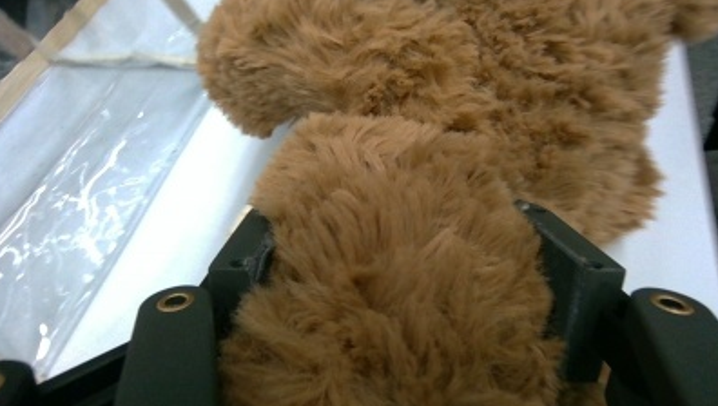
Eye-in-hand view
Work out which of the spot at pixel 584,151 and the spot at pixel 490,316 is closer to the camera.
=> the spot at pixel 490,316
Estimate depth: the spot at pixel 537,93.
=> 4.6 inches
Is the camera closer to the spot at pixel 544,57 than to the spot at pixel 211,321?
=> no
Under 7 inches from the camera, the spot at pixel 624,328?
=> yes
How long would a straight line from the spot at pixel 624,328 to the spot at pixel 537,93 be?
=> 2.9 inches
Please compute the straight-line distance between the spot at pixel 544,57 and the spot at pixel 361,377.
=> 4.1 inches
